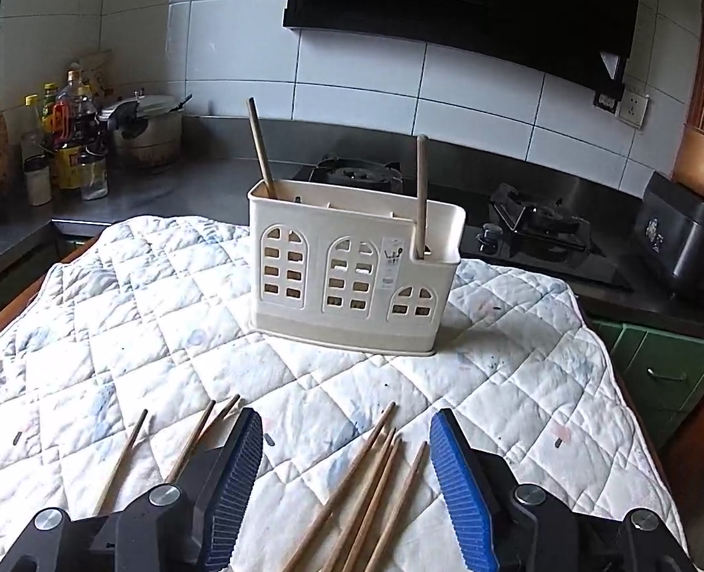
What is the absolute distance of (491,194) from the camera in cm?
108.2

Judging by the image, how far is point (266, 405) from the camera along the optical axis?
0.326m

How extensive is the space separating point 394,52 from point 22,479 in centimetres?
112.0

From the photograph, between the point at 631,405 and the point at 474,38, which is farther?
the point at 474,38

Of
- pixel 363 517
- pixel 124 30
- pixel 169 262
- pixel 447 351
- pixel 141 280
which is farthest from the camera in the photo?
pixel 124 30

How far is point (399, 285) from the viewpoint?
0.370 m

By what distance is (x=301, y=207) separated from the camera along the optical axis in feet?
1.104

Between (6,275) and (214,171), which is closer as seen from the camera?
(6,275)

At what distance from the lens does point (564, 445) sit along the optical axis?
0.319 m

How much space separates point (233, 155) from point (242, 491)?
113.3cm

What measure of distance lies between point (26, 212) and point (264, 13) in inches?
30.70

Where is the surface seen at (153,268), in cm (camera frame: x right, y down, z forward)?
(-25.8, -2.6, 49.1)

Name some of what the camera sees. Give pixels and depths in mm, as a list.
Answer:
- gas stove [538, 226]: 830 mm
- black appliance [691, 246]: 658 mm
- quilted cloth [132, 329]: 384 mm
- white utensil holder [355, 270]: 365 mm

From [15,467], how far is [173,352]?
0.631ft

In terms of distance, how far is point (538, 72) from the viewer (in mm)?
920

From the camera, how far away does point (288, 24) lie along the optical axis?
0.871 meters

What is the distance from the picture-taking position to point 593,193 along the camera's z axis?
1.041m

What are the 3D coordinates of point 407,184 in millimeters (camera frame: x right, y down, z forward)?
(145, -265, 1037)
